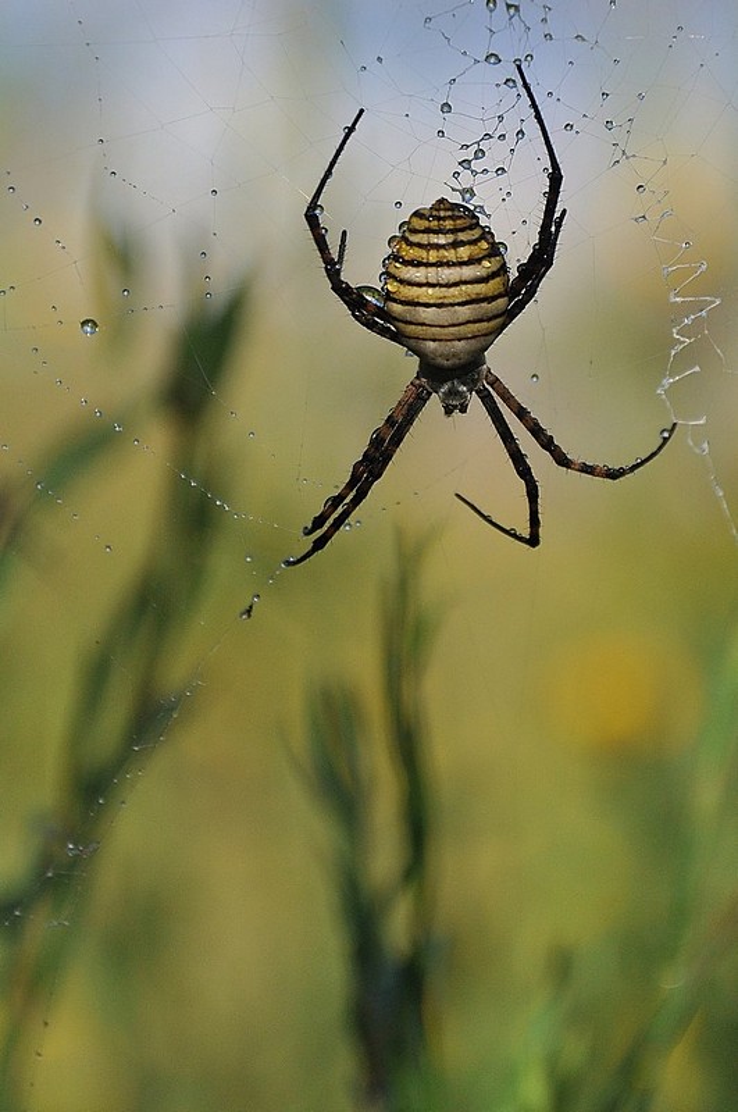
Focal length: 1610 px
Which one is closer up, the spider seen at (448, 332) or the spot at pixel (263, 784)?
I'd say the spider seen at (448, 332).

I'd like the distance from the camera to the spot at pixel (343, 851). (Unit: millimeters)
The camera is 90 mm from the spot at pixel (343, 851).

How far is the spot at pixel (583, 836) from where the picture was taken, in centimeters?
It's roughly 15 cm from the lens.

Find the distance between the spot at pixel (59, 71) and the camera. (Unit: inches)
The depth is 6 in.

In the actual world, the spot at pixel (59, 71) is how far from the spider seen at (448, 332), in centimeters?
It's about 6 cm.

